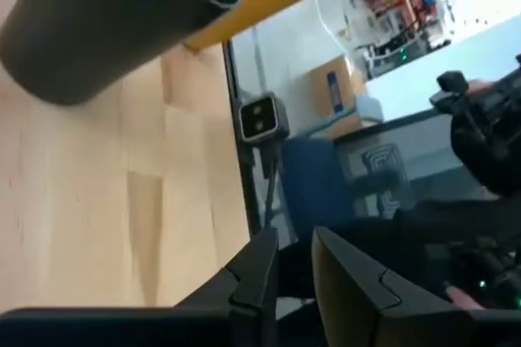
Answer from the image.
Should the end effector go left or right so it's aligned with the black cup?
Left.

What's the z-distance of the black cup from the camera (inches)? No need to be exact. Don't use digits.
Seven inches.

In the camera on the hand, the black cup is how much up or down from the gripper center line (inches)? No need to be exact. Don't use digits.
Up by three inches.

